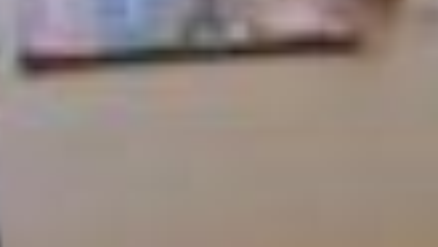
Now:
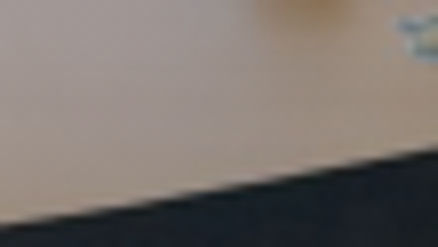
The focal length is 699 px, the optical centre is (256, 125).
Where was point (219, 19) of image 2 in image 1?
out of view
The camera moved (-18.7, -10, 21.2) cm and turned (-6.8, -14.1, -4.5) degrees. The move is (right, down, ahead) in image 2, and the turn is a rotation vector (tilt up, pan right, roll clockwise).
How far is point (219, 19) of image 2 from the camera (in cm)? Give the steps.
In image 1: out of view, so can't triangulate
Depth by eye ≈ 35.5 cm
